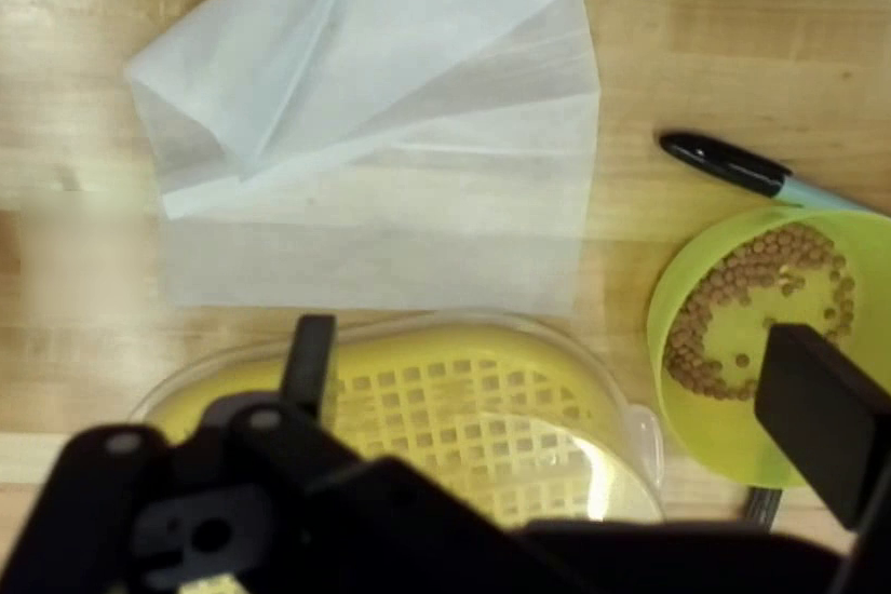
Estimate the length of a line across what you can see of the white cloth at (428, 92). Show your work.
True span ~ 18.7 cm
Endpoints: (130, 83), (599, 98)
Span in pixels = sqrt((599 - 130)**2 + (98 - 83)**2) = 469 px
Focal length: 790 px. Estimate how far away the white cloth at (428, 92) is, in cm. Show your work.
Depth = focal length * true span / span in pixels = 790 * 18.7 / 469 = 31.5 cm
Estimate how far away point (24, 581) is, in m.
0.083
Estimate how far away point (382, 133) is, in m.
0.321
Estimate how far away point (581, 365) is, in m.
0.353
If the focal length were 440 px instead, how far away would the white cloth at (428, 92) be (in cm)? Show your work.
Depth = focal length * true span / span in pixels = 440 * 18.7 / 469 = 17.5 cm
